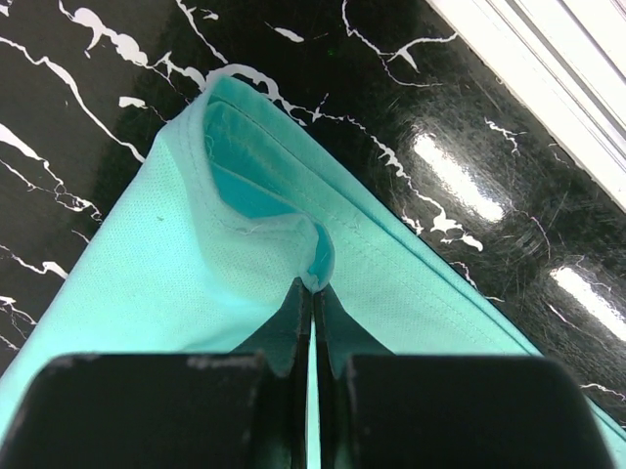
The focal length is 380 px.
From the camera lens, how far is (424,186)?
0.155 metres

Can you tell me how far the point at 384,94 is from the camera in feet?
0.457

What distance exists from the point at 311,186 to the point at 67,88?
105mm

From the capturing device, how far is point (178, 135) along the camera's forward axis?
0.136 meters

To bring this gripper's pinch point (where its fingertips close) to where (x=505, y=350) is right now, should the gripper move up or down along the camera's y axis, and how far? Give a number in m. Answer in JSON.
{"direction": "down", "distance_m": 0.038}

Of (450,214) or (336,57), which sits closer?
(336,57)

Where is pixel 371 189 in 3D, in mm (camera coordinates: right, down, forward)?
(22, -21, 158)

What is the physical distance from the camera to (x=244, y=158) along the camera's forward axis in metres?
0.156

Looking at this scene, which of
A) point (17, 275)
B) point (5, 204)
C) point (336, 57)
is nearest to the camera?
point (336, 57)

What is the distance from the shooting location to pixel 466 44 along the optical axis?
5.05 inches

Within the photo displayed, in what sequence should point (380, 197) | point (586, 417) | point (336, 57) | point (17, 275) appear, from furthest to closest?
point (17, 275)
point (380, 197)
point (336, 57)
point (586, 417)

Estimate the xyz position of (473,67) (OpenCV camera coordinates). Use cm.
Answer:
(5.4, -5.9, 13.2)

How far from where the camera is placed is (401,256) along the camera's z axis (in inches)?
6.77

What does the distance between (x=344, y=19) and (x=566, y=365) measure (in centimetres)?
19.6

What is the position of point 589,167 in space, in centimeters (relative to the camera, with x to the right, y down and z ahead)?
(10.3, -2.7, 14.3)

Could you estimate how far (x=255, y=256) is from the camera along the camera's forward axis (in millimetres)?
163

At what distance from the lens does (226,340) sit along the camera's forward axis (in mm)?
207

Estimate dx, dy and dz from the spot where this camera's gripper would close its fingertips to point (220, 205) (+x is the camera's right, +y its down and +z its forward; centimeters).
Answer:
(-3.6, -3.2, 0.0)

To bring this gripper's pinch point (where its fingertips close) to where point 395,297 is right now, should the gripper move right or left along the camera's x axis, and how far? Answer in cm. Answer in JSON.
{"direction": "right", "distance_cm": 4.0}

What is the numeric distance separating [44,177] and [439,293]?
0.627ft

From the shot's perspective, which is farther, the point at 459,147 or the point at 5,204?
the point at 5,204

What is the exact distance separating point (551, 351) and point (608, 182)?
0.300ft

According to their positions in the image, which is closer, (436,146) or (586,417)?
(586,417)

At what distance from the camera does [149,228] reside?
16.4 cm

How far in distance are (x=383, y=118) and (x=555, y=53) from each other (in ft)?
0.195

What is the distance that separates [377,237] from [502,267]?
5.8cm

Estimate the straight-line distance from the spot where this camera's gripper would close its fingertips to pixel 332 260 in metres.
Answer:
0.022
